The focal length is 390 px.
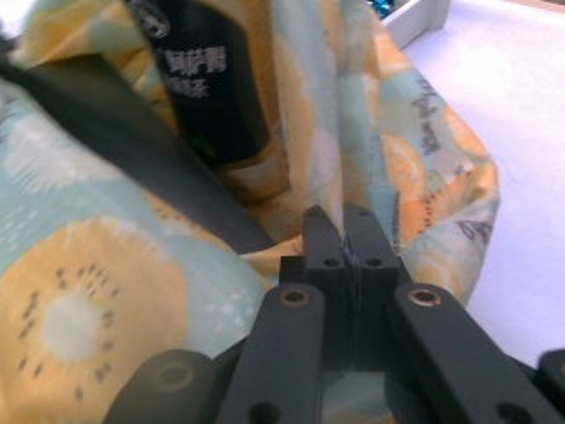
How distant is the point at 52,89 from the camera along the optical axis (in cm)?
18.2

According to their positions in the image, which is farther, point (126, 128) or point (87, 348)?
point (126, 128)

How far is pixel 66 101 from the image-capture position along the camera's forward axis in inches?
7.01

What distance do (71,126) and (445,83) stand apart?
22.6cm

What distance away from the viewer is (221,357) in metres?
0.062

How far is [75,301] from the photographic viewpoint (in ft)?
0.266

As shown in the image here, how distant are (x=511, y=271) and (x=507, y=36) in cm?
21.7

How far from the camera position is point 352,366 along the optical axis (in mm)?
80

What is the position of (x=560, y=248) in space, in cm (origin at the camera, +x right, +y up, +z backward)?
(12.8, -1.7, -17.0)

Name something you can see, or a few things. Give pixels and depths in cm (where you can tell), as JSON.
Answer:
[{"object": "bag cloth", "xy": [343, 166]}, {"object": "bottle", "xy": [210, 80], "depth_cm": 13.6}]

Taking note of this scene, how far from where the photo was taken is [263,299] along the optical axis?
0.069 metres

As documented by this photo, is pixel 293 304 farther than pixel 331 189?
No

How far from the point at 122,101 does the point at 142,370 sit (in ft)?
0.502

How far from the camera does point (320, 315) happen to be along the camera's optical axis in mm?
64

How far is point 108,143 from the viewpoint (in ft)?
0.549

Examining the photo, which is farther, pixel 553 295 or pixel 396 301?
pixel 553 295

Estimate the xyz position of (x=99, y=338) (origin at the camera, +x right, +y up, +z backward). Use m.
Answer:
(-0.036, -0.025, -0.077)

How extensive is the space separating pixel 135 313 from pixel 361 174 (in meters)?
0.095
